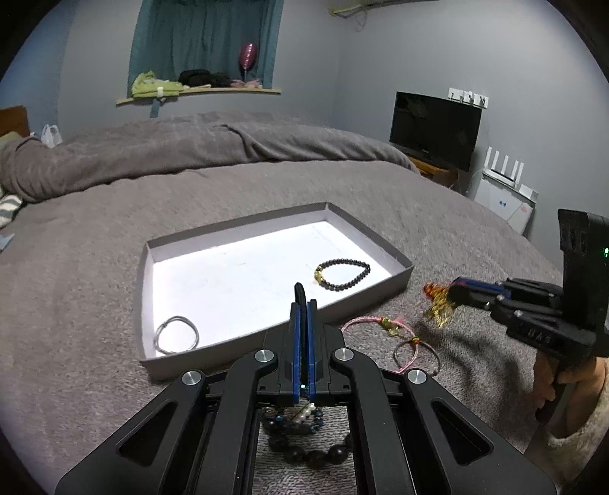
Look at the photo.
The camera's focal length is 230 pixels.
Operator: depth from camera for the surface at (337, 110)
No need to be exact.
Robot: ~2.32 metres
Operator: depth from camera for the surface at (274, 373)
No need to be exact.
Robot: ~0.07 metres
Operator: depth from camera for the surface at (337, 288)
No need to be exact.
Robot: ~0.26 metres
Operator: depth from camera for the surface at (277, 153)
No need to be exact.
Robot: ~0.73 metres
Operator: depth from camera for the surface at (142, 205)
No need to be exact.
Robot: ~0.42 metres
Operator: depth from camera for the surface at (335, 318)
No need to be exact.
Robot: ~0.22 metres
